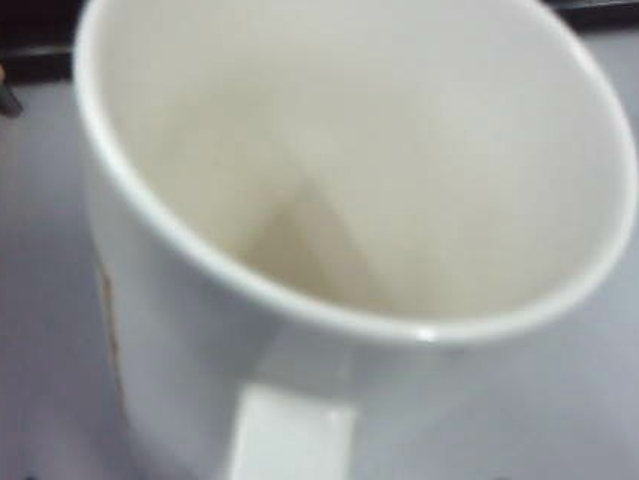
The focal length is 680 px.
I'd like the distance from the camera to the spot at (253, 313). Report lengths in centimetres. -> 7.7 cm.
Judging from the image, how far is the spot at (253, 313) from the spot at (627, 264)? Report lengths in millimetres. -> 218 mm.
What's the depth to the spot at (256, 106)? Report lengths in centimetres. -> 14.0 cm.
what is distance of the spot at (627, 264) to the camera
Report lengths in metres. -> 0.257 m.
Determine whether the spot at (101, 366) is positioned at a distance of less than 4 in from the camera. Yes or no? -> No.
